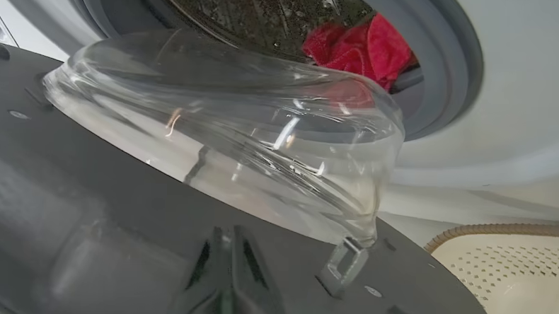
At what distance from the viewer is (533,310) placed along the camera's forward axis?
49.6 cm

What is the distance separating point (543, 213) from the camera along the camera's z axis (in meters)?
0.375

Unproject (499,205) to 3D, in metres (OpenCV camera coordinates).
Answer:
(0.234, 0.053, 0.414)

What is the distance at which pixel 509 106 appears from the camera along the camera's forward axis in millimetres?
244

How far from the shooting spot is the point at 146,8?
0.328m

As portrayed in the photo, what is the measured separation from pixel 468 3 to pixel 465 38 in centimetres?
2.4

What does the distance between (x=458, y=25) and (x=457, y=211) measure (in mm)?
405

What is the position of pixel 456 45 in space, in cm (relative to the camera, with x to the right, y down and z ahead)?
(8.9, -5.6, 19.8)

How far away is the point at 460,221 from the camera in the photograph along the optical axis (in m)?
0.606

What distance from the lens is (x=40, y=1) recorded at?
282mm

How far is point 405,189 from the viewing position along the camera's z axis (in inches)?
20.45

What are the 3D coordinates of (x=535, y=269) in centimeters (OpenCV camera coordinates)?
(30.6, 13.6, 46.1)

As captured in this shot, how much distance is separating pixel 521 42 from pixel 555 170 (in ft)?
0.532

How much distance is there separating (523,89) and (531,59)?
3.1cm

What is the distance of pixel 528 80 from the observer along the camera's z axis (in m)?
0.213

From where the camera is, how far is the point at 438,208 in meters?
0.569

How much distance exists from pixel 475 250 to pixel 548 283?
103 millimetres
